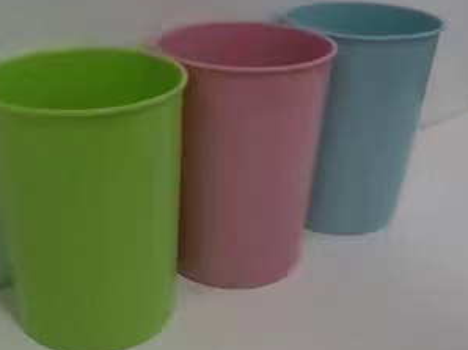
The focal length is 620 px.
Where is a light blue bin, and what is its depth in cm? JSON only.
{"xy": [371, 115], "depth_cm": 61.9}
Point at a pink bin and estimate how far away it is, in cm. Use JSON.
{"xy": [244, 148], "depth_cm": 53.6}
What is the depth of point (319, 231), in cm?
70.5
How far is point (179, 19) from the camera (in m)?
0.61
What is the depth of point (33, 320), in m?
0.54
